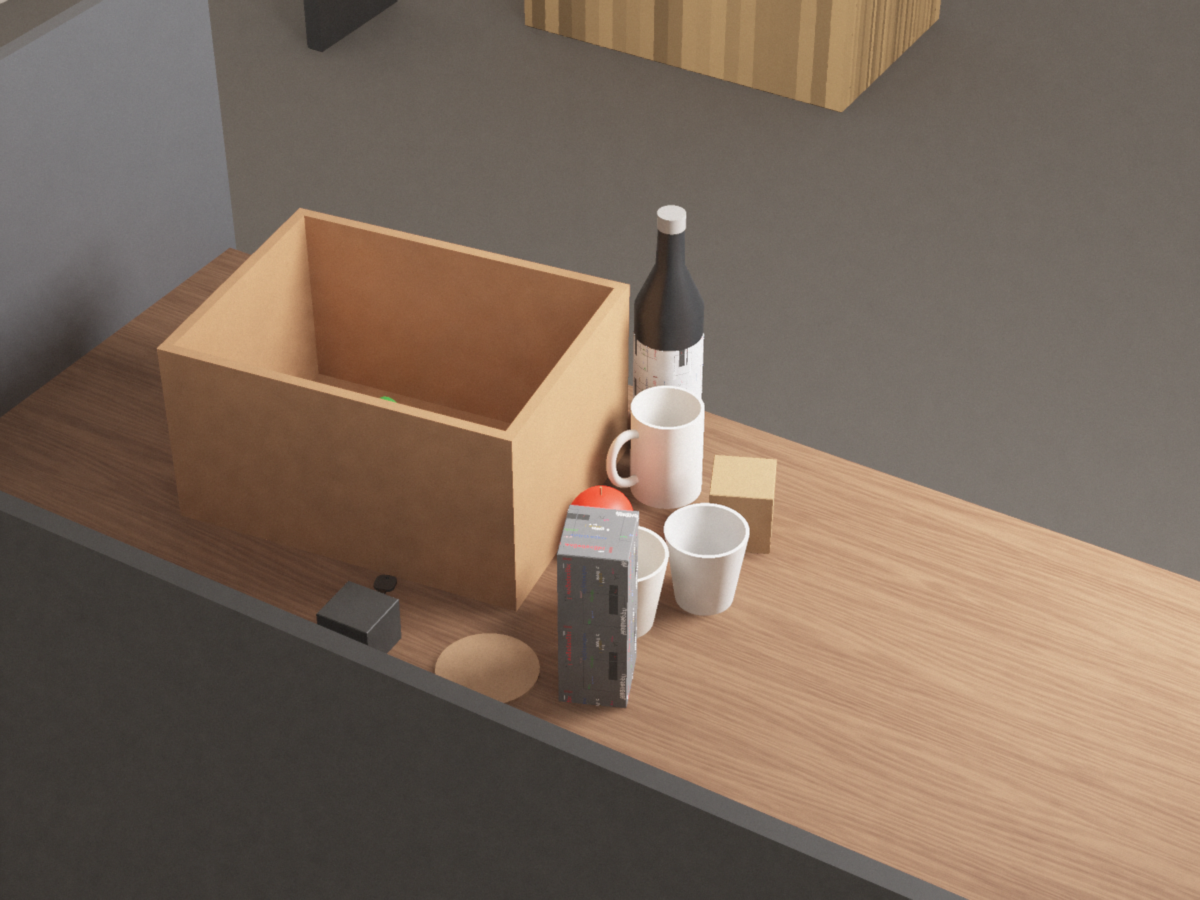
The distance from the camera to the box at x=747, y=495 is 2.3 metres.
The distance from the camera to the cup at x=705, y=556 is 2.2 metres.
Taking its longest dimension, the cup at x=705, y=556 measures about 0.1 metres.
